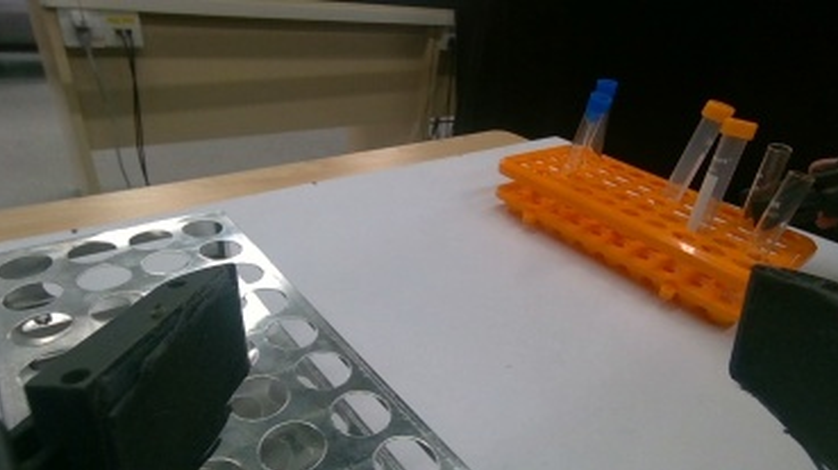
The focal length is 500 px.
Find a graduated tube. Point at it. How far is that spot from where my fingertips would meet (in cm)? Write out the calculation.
Where the fingertips would meet: at (479, 281), depth ≈ 11.2 cm
Graduated tube: at (739, 130), depth ≈ 33.8 cm
Forward = object depth − fingertip depth = 33.8 − 11.2 = 22.6 cm
Right of the fingertips ≈ 20.0 cm
Down from the fingertips ≈ -10.0 cm
Distance = √(forward² + right² + down²) = √(22.6² + 20.0² + (-10.0)²) = 31.8 cm
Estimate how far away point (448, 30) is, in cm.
181.5
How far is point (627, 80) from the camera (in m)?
1.231
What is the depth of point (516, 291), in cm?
36.3
